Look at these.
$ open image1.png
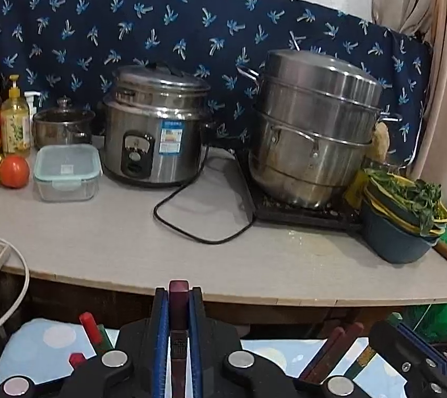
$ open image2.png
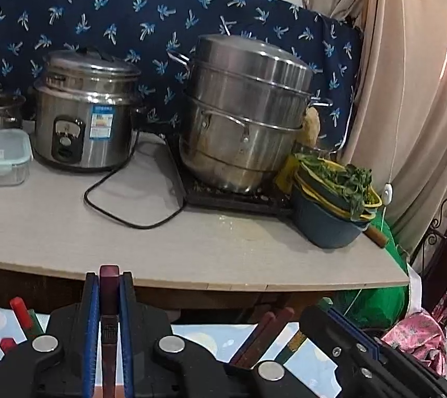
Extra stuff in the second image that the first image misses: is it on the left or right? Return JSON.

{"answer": "right"}

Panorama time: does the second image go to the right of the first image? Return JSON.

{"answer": "yes"}

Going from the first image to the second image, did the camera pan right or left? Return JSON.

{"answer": "right"}

